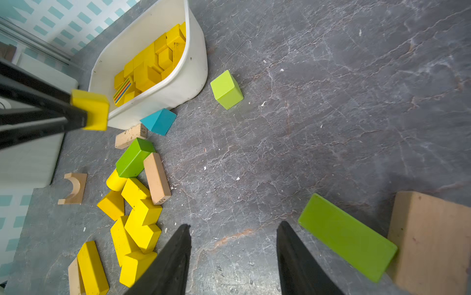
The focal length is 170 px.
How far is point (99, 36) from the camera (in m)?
0.566
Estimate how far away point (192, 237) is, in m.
0.217
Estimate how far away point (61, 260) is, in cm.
33.9
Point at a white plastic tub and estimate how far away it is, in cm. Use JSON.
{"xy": [169, 12], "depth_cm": 29.3}
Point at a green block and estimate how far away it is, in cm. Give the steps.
Position in the image: (368, 251)
Opposite edges: (336, 252), (357, 220)
Size in the image = √((357 - 336)² + (252 - 220)²) = 38 px
Real size ≈ 2.8 cm
Distance = focal length · real size / size in the image = 170 · 2.8 / 38 = 12.5 cm
